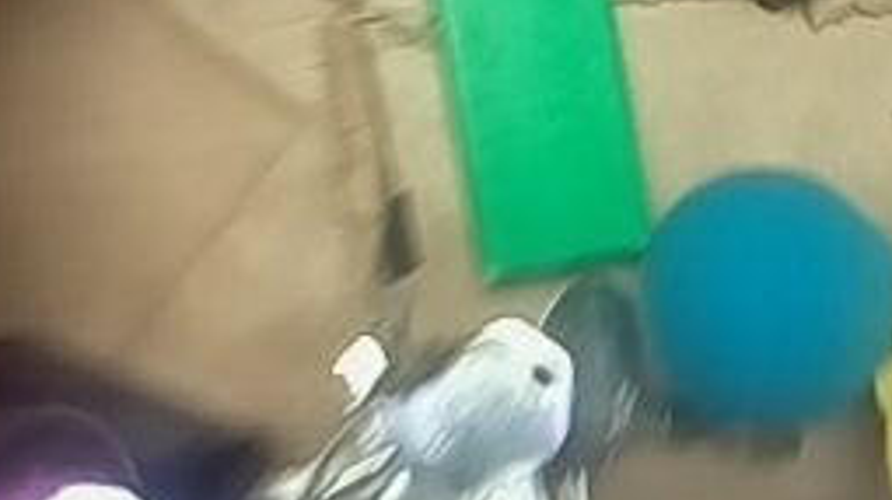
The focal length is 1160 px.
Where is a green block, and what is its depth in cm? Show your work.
Location: (536, 85)
Edges: (445, 104), (623, 69)
Apparent size = √((623 − 445)² + (104 − 69)²) = 181 px
Actual size ≈ 3.1 cm
Distance = focal length × actual size ÷ apparent size = 1160 × 3.1 ÷ 181 = 19.9 cm
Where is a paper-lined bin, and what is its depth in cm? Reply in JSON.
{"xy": [29, 99], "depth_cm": 20.4}
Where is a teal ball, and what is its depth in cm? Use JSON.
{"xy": [774, 305], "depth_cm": 17.8}
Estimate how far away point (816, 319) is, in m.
0.178
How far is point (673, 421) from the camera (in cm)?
19.9
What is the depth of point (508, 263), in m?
0.192
